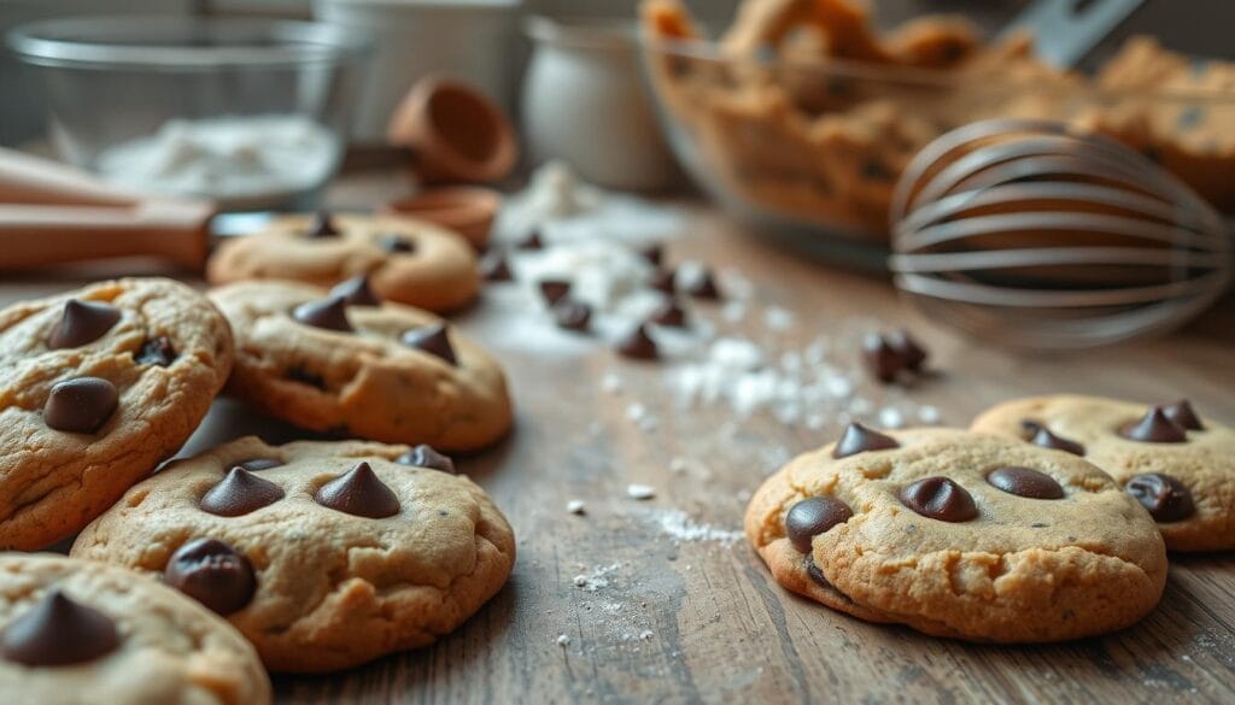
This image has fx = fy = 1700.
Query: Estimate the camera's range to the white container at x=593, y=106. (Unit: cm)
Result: Roughly 63.0 centimetres.
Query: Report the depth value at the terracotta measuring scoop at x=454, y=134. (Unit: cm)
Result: Roughly 62.2 centimetres from the viewpoint.
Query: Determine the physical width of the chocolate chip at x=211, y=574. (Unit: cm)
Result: Just about 1.8 centimetres.
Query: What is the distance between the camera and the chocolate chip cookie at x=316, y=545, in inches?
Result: The depth is 13.6 inches.
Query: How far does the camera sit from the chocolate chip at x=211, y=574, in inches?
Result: About 13.3 inches from the camera.
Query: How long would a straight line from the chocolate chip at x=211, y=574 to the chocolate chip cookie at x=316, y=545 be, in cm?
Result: Roughly 2.2 centimetres.
